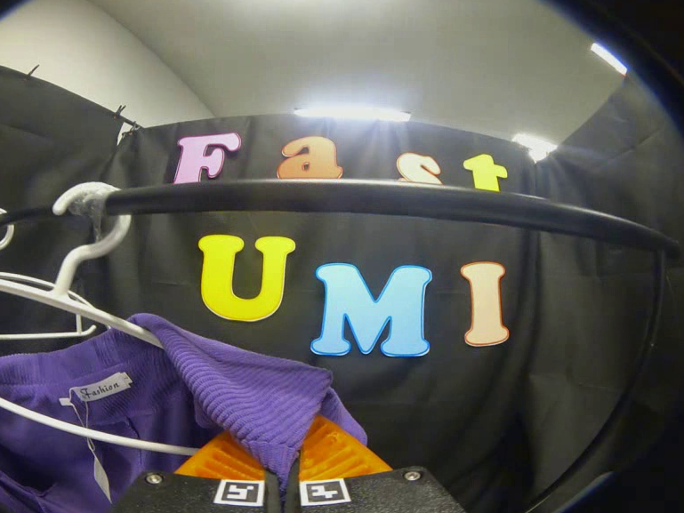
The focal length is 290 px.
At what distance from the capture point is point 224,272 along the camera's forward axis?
916 millimetres

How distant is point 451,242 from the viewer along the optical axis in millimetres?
982

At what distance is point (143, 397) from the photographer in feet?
0.460

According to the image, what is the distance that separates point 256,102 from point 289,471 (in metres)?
3.369

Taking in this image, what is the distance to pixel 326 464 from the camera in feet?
0.257

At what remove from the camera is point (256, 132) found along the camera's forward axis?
107.8 cm

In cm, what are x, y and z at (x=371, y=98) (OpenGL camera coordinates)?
(41.0, 191.5, -263.1)

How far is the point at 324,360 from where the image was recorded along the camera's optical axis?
83.0cm

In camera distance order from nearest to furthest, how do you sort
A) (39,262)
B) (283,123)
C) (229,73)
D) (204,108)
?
(39,262)
(283,123)
(229,73)
(204,108)

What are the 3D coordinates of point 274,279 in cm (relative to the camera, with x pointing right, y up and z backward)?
(-22.3, -8.7, -92.0)

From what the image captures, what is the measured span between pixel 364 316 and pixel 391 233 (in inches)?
13.17

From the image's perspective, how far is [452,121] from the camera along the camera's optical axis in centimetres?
289.8

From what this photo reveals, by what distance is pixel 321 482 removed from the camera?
6.3cm

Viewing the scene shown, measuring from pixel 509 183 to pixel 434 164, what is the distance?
37.6 centimetres

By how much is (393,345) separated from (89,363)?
83.0 centimetres

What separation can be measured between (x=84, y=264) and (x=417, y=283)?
1274 millimetres

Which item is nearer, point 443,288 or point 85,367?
point 85,367

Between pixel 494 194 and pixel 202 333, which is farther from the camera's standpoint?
pixel 202 333

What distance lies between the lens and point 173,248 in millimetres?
911

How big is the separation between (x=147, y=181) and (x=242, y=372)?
47.58 inches

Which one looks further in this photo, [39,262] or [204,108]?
[204,108]

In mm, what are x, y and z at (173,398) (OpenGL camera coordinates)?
(-113, -114, -149)

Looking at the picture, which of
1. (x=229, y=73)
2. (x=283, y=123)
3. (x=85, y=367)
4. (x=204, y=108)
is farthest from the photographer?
(x=204, y=108)
